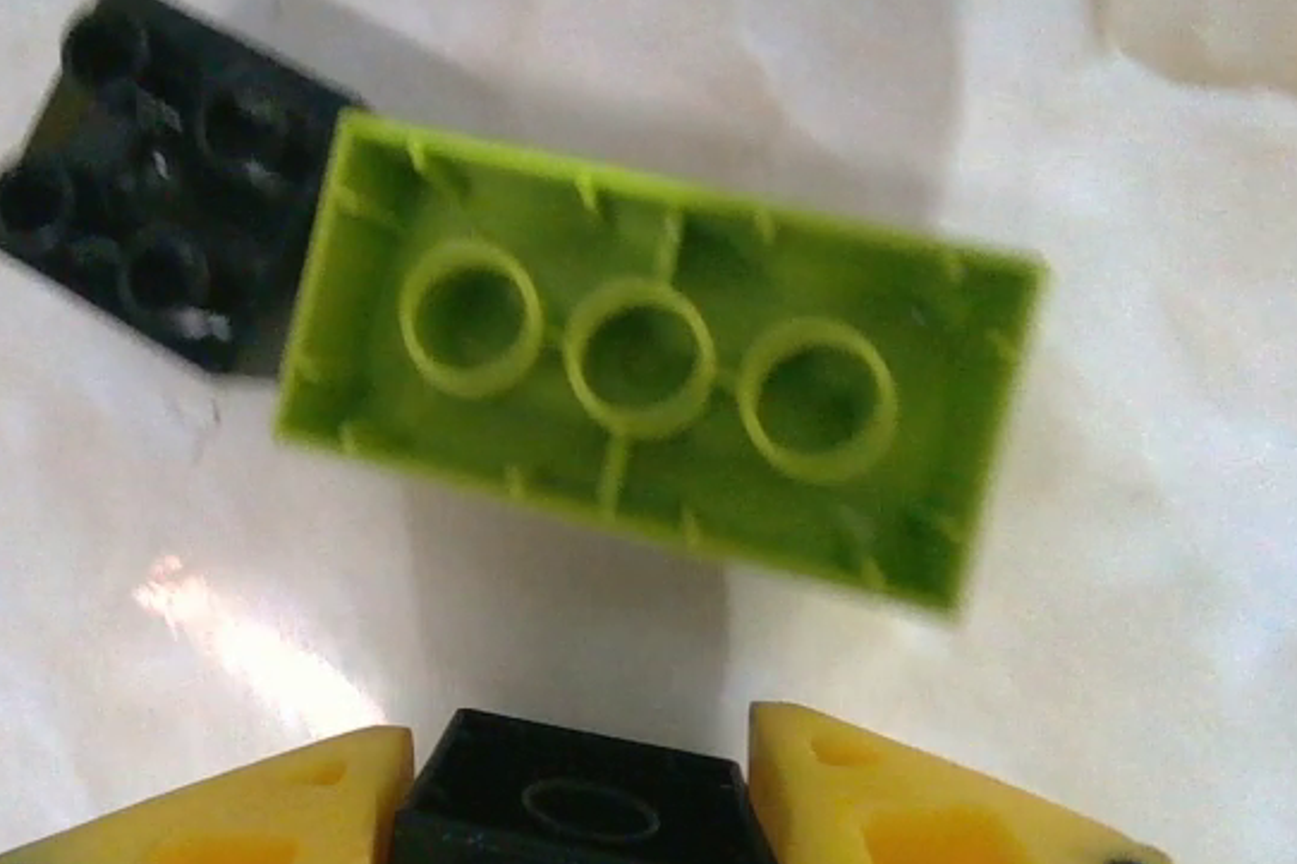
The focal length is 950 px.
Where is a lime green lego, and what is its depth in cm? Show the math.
Position in the image: (695, 367)
Endpoints: (305, 281), (996, 436)
Size in the image = sqrt((996 - 305)**2 + (436 - 281)**2) = 708 px
Actual size ~ 6.3 cm
Depth = focal length * actual size / size in the image = 950 * 6.3 / 708 = 8.5 cm
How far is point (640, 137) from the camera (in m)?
0.11
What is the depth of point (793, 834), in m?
0.07
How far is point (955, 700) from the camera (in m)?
0.10
